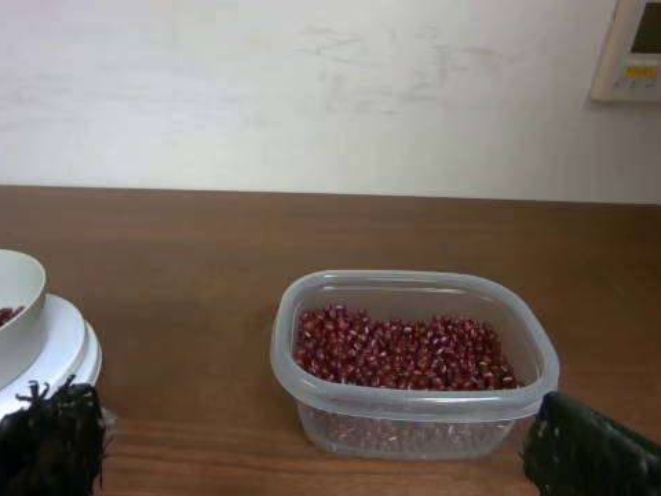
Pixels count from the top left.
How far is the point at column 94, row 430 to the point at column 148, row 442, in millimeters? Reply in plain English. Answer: From the point at column 94, row 430 to the point at column 148, row 442 it is 216 mm.
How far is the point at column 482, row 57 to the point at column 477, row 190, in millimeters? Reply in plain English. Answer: From the point at column 482, row 57 to the point at column 477, row 190 it is 175 mm.
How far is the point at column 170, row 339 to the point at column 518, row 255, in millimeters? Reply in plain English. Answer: From the point at column 170, row 339 to the point at column 518, row 255 it is 371 mm.
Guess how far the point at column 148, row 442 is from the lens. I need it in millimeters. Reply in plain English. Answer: From the viewpoint of this photo, the point at column 148, row 442 is 277 mm away.
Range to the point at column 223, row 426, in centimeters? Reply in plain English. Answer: The distance from the camera to the point at column 223, row 426 is 29.0 cm.
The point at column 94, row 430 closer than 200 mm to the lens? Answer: Yep
